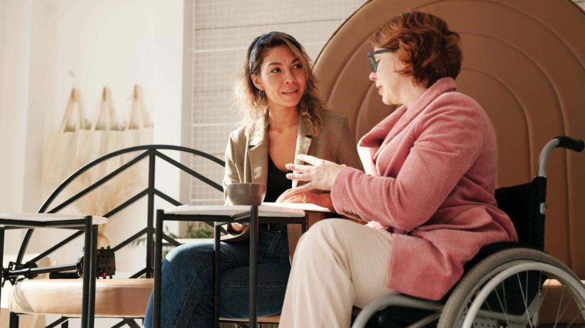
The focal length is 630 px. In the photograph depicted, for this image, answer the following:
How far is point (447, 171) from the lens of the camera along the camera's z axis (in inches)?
56.2

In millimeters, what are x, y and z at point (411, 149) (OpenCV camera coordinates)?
(282, -34, 1489)

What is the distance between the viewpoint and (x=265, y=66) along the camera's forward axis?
2.35 m

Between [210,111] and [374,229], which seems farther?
[210,111]

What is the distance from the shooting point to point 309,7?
474cm

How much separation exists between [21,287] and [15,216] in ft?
1.92

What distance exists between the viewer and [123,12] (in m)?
5.41

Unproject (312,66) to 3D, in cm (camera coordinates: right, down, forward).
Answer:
(8, -39, 249)

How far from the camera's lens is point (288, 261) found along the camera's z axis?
6.84 ft

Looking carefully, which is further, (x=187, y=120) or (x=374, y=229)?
(x=187, y=120)

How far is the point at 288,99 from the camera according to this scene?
2295 millimetres

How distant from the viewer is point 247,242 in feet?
6.98

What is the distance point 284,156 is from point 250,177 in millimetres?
143

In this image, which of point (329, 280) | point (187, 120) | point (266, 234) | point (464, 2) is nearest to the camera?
point (329, 280)

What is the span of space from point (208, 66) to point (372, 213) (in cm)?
365

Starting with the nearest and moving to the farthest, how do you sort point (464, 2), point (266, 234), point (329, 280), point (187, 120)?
point (329, 280) < point (266, 234) < point (464, 2) < point (187, 120)

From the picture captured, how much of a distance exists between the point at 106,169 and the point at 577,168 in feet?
12.2

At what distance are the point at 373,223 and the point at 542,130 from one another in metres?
1.35

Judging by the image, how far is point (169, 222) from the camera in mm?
4520

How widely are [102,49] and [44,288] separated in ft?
11.9

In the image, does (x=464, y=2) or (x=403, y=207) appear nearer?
(x=403, y=207)

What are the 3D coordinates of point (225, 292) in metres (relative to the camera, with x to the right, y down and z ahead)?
(-0.21, 0.41, 1.97)

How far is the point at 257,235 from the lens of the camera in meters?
1.51
